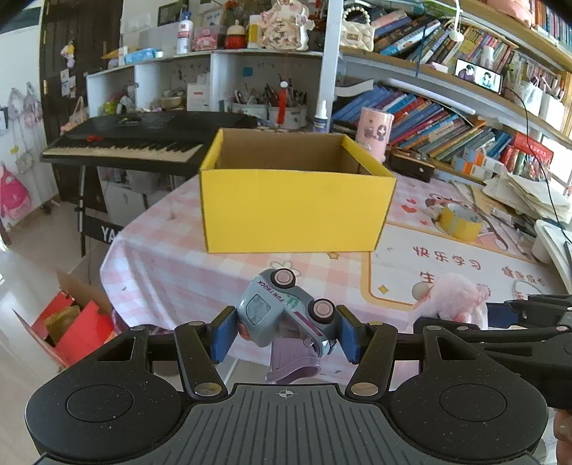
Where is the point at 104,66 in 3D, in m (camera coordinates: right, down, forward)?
(-0.971, -0.955, 0.920)

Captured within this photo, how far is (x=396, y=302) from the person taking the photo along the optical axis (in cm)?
30.5

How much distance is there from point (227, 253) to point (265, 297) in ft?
0.730

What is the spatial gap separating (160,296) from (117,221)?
4.077 feet

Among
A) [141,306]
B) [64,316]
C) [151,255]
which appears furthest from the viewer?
[64,316]

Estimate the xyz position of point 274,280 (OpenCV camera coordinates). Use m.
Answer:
(-0.007, 0.018, 0.143)

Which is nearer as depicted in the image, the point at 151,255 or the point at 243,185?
the point at 243,185

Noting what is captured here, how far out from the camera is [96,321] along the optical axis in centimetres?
73.1

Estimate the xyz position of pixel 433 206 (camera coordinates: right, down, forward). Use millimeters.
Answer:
(335, -93, 545)

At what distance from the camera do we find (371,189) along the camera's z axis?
31.5 centimetres

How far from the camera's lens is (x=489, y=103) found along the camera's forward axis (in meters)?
0.614

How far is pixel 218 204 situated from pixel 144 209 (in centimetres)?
111.7

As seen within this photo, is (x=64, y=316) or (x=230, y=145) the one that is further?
(x=64, y=316)

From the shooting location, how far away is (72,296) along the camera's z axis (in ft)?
2.694

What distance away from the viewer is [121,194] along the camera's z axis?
3.936ft

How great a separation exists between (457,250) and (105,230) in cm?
128.3

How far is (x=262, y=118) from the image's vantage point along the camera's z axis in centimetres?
91.2

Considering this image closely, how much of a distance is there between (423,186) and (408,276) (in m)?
0.407

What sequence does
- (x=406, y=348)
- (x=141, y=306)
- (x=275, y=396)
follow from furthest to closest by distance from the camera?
1. (x=141, y=306)
2. (x=406, y=348)
3. (x=275, y=396)

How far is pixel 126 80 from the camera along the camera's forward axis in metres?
1.025

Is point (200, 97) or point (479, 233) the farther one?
point (200, 97)

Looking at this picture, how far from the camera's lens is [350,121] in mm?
778

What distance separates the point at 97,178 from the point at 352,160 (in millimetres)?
1831
